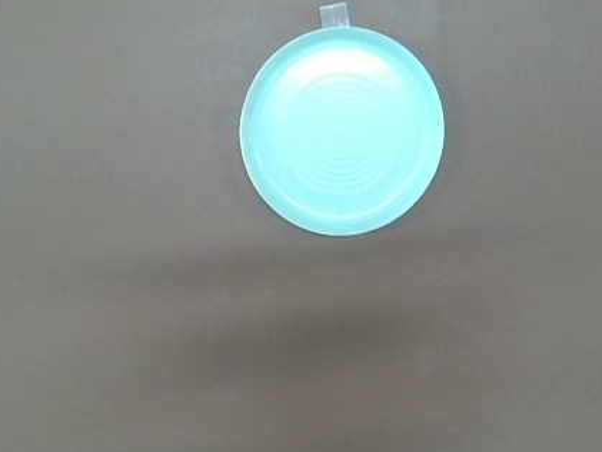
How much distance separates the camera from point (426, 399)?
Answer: Roughly 57.2 cm.
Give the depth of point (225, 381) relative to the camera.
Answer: Roughly 57.0 cm.
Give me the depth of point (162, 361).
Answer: Roughly 56.6 cm.
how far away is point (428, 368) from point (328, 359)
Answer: Roughly 10.4 cm.
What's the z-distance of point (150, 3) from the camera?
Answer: Roughly 50.1 cm.
